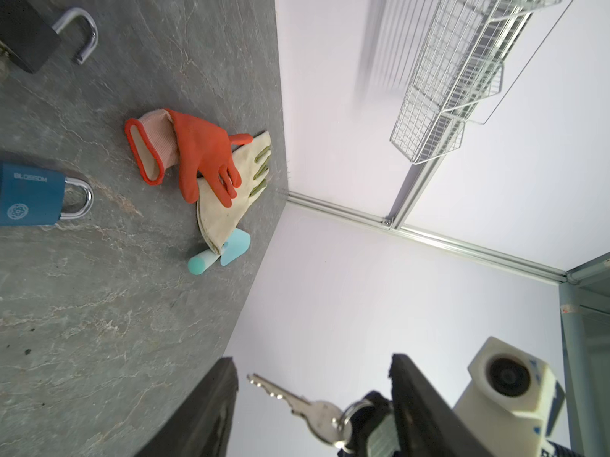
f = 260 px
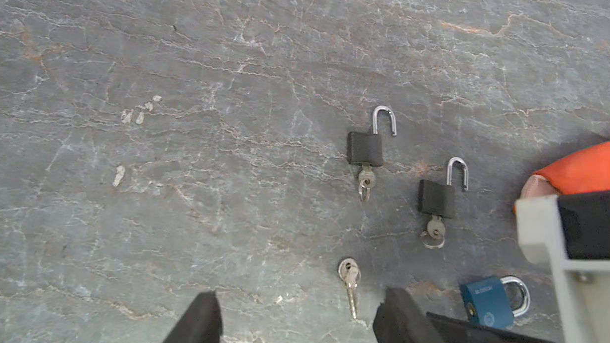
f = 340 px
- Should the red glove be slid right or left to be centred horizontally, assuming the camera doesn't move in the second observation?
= left
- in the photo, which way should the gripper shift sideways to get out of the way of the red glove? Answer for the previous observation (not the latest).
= right
